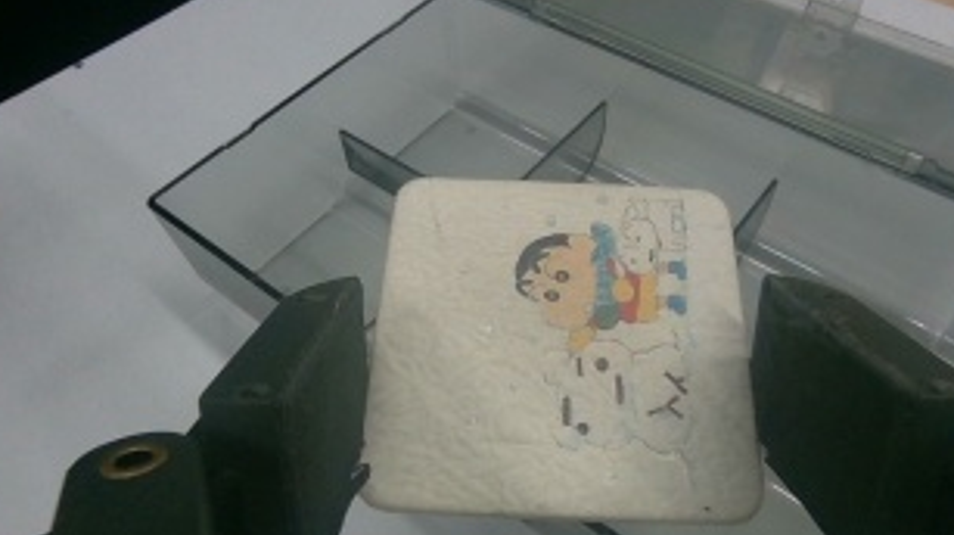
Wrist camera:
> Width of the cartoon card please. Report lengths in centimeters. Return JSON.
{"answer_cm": 5.2}
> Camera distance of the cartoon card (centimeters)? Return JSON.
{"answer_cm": 9.1}
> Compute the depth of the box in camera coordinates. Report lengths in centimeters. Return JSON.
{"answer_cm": 21.2}
